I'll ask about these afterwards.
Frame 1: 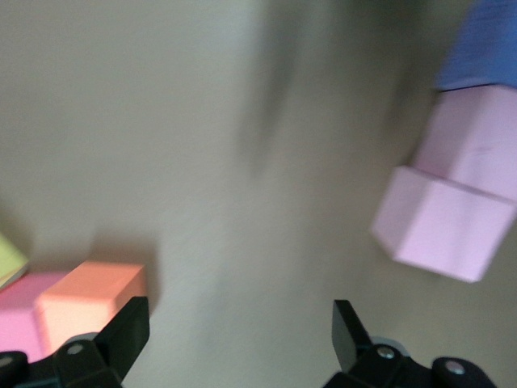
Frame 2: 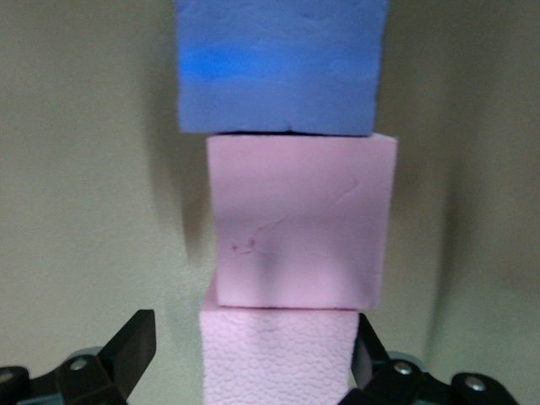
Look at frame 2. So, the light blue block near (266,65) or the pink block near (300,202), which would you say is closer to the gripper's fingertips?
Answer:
the pink block
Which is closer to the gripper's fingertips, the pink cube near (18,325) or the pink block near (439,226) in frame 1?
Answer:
the pink block
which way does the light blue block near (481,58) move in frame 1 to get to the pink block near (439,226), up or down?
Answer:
down
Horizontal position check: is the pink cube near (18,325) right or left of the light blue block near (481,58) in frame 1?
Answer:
left
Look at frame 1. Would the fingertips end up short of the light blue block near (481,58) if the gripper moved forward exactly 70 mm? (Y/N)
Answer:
N
